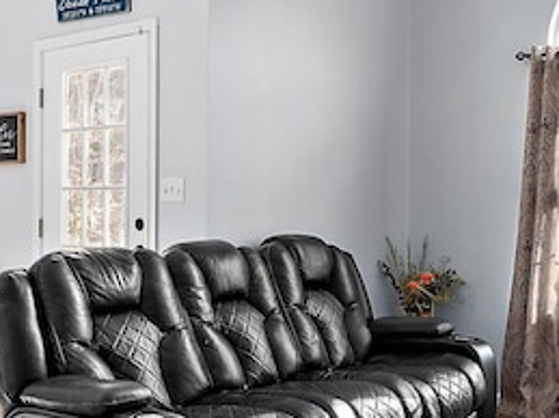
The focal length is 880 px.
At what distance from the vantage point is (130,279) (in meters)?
3.45

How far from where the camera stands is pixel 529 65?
4.82 m

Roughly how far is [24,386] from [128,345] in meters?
0.45

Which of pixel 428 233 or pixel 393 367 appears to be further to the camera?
pixel 428 233

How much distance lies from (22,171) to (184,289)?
1.91 metres

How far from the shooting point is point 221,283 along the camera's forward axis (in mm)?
3776

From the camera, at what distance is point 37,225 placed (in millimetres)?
4983

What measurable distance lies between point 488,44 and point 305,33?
111cm

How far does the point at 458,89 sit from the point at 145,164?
76.0 inches

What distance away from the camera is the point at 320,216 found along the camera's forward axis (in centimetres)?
481

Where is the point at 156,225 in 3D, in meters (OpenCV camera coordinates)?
(-0.61, 0.08, 4.41)

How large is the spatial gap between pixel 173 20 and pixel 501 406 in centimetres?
269

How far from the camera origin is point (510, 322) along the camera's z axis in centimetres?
478

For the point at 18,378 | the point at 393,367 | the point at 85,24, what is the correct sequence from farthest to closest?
the point at 85,24 > the point at 393,367 > the point at 18,378

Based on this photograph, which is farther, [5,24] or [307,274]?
[5,24]

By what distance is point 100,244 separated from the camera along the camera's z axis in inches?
185

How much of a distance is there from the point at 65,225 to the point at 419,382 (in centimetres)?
224

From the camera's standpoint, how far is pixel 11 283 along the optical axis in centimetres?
310

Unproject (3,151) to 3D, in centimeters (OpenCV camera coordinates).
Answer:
(-162, -34, 520)

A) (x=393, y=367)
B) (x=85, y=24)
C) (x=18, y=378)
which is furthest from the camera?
(x=85, y=24)

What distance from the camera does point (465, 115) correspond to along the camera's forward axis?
5.12 metres

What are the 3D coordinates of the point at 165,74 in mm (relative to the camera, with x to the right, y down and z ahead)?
(-562, -665, 4340)
